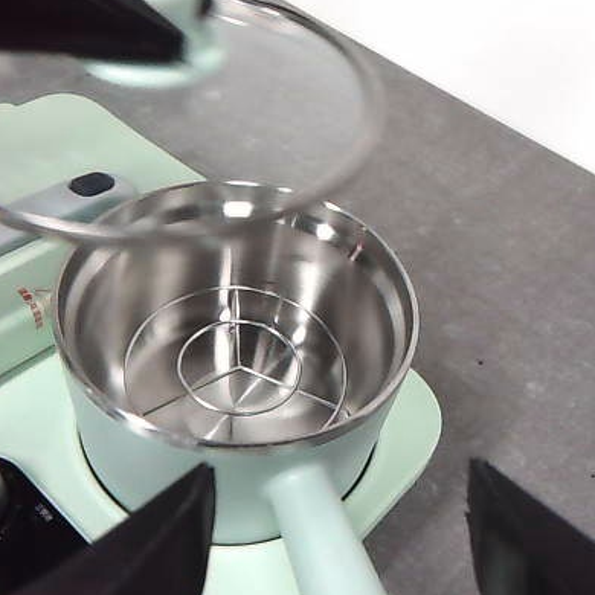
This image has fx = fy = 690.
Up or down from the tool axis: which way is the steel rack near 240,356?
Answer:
down
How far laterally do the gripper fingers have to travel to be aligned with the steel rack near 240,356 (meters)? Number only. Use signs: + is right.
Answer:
-0.05
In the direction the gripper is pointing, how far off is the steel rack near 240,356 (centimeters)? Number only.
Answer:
22
